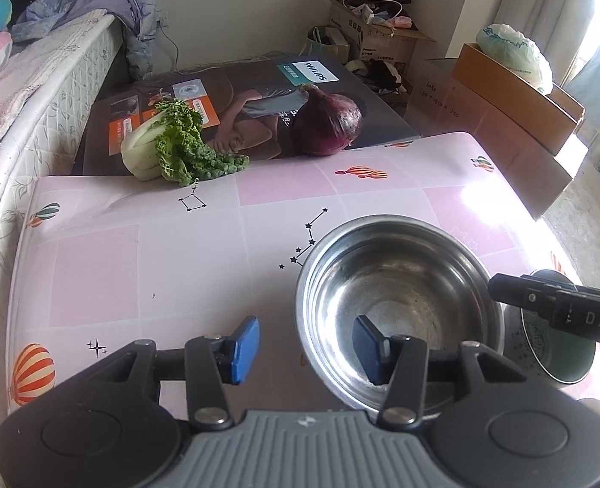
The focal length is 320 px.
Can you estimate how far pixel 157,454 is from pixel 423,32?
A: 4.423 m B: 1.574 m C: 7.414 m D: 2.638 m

B

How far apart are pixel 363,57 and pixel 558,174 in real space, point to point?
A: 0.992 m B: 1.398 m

A

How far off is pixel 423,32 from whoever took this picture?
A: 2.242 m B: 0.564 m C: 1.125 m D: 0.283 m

C

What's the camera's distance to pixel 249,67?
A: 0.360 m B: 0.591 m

B

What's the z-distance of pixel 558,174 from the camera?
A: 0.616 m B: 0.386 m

A

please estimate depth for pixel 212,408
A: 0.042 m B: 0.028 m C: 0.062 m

C

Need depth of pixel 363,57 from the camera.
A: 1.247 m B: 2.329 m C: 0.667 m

A

